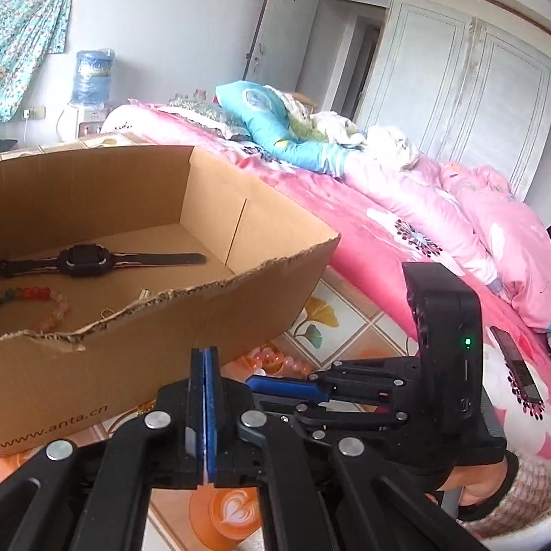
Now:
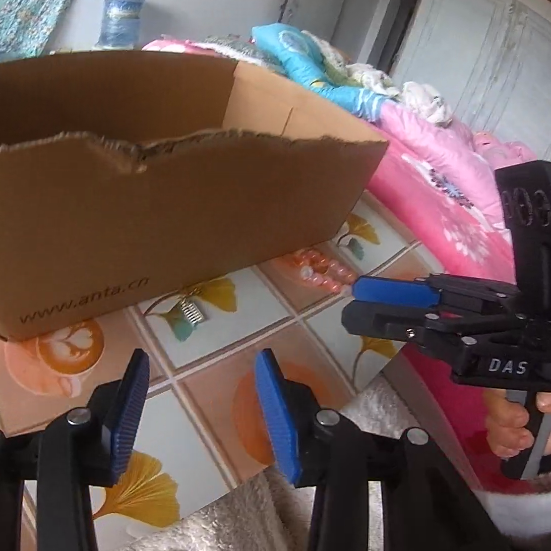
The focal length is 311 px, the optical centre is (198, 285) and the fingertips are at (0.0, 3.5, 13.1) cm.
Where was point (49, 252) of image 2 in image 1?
[16, 404]
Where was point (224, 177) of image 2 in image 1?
[162, 328]
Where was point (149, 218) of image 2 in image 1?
[97, 372]
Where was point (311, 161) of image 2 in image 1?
[251, 287]
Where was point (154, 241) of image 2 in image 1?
[106, 384]
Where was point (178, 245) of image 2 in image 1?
[129, 381]
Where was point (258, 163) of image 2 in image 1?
[195, 308]
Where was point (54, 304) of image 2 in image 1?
[28, 433]
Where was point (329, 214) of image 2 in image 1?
[281, 315]
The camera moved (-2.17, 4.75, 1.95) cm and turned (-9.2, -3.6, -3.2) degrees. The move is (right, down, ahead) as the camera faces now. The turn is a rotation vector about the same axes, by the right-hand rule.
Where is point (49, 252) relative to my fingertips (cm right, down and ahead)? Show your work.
In image 1: (16, 404)
Lens distortion: too large to triangulate
Depth by eye ≈ 12.2 cm
Right of the camera ≈ -6.4 cm
Down from the camera ≈ -1.4 cm
From the fingertips = (right, down, depth) − fingertips = (-6.4, -1.4, 12.2) − (0.0, 3.5, 13.1) = (-6.4, -4.9, -0.9) cm
If I closed now, would that point be between the fingertips? no
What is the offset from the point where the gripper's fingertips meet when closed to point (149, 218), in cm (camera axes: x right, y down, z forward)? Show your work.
In image 1: (97, 372)
Lens distortion: too large to triangulate
Depth by eye ≈ 13.9 cm
Right of the camera ≈ -2.3 cm
Down from the camera ≈ -3.1 cm
From the fingertips = (right, down, depth) − fingertips = (-2.3, -3.1, 13.9) − (0.0, 3.5, 13.1) = (-2.3, -6.6, 0.8) cm
If I closed now, would that point be between the fingertips? no
